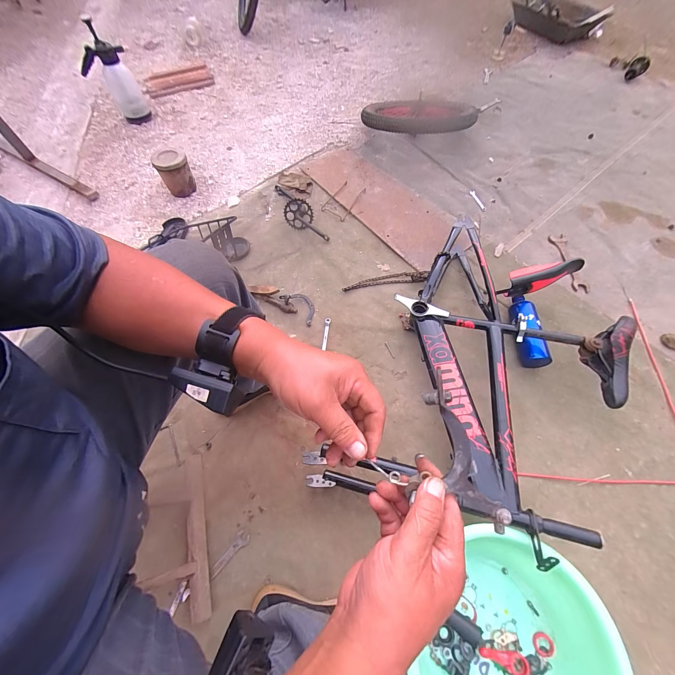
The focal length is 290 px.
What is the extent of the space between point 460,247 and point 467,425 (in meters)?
0.624

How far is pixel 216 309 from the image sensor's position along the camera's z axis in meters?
0.287

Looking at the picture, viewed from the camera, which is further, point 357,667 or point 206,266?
point 206,266

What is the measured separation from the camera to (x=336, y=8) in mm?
1600

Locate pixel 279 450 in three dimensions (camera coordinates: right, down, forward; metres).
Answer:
(-0.147, 0.287, 0.739)

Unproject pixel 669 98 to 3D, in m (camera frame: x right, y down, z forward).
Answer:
(1.470, -1.058, 1.290)

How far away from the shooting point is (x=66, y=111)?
1.483 metres

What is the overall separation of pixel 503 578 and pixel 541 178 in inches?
52.13

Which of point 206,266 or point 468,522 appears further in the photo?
point 468,522

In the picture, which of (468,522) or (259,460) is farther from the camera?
(259,460)

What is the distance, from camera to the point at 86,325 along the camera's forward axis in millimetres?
288

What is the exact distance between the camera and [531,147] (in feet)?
3.953

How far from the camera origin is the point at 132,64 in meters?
1.850

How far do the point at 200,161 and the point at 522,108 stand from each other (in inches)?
56.90

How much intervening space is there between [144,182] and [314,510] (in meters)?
1.431

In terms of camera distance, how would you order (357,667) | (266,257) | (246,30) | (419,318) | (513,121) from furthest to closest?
(246,30)
(513,121)
(266,257)
(419,318)
(357,667)

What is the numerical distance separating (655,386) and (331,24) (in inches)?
86.77

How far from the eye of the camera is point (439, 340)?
76.2 cm

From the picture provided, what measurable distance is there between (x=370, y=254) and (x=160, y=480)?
0.895 m

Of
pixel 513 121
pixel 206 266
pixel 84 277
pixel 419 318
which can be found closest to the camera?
pixel 84 277

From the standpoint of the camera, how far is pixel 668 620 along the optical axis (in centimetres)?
58.4

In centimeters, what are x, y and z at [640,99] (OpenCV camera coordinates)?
(134.3, -105.5, 129.1)

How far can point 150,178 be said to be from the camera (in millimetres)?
1253
